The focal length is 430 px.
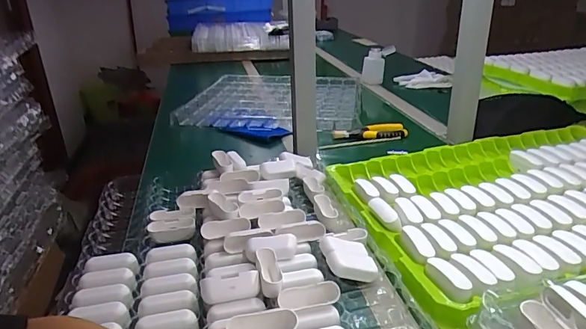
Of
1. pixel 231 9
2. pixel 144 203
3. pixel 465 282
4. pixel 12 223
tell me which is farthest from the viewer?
pixel 231 9

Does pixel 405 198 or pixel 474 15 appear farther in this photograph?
pixel 474 15

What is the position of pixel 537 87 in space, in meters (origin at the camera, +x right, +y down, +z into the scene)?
(0.608, -0.193, 1.060)

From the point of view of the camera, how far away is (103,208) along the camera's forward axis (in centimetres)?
67.3

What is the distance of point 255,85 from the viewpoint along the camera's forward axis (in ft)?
4.474

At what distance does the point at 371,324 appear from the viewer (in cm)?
46.0

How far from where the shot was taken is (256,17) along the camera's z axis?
2.362 m

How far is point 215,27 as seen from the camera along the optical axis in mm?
2111

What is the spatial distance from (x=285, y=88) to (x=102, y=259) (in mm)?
863

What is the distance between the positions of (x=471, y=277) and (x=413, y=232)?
10.1 cm

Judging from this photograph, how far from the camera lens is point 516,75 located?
1123mm

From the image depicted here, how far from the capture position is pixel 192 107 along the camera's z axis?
1114 millimetres

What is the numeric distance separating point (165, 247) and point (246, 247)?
113 mm

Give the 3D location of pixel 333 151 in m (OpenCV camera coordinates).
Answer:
(0.092, -0.029, 0.958)

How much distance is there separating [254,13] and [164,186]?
5.954 feet

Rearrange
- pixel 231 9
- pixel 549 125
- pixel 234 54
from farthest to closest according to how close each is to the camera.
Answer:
pixel 231 9 → pixel 234 54 → pixel 549 125

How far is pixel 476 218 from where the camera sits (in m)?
0.600

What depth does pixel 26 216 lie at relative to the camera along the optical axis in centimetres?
107.4

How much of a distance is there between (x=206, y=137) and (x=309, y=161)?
0.355 meters

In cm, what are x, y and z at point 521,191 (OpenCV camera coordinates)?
(34.6, 4.0, 64.5)

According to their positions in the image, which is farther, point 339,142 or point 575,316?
point 339,142

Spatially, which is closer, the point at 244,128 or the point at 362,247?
the point at 362,247

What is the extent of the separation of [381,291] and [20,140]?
3.169 feet
